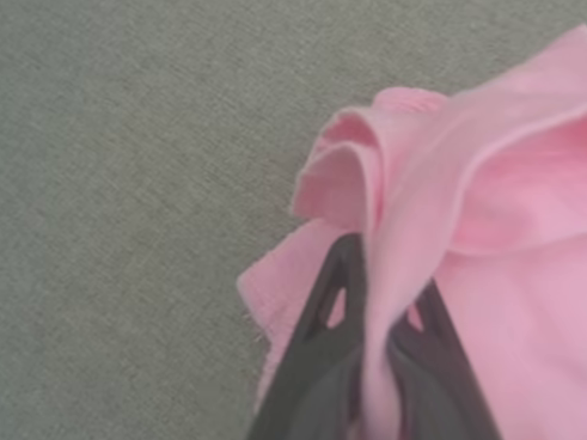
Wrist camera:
Operator: How far is the surface at x=154, y=2 from me, looking through this camera in cm?
Robot: 26
Operator: How far is the surface at x=307, y=98 from me, looking through this camera in cm?
Robot: 23
Operator: How far is the surface at x=177, y=397 from me, looking through this camera in cm?
Robot: 21
